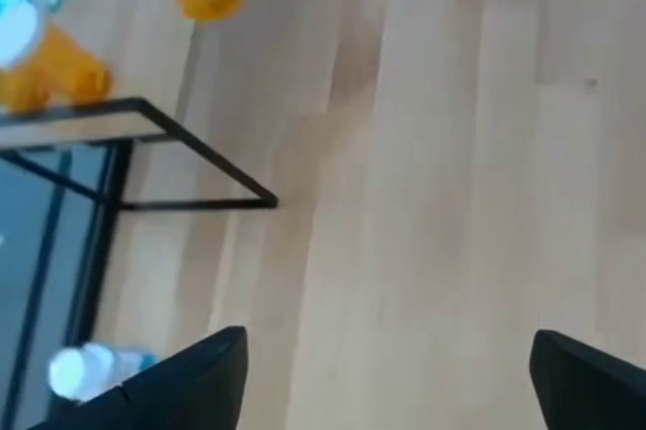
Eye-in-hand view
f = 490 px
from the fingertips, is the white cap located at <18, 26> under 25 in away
Yes

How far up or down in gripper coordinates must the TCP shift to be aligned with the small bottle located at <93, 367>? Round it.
Down by 0.16 m

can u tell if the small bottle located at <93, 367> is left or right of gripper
Left

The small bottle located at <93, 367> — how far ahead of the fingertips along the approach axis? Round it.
0.27 m

